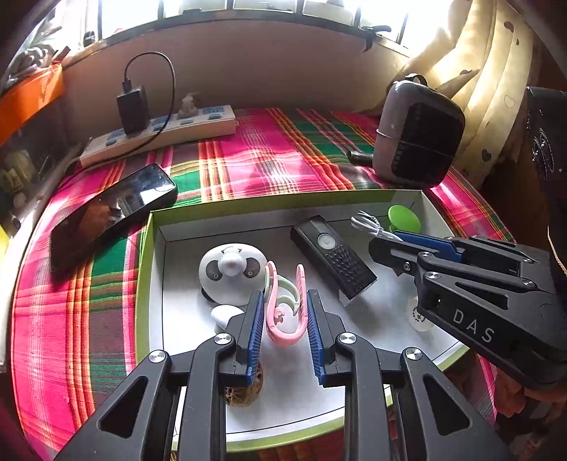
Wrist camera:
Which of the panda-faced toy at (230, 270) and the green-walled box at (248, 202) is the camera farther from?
The green-walled box

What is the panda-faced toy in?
The green-rimmed white box.

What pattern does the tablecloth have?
A colourful plaid.

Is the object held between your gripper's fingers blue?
No, it's pink.

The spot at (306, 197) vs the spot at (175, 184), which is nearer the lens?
The spot at (306, 197)

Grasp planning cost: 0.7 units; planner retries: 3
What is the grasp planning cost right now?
The grasp planning cost is 0.7 units.

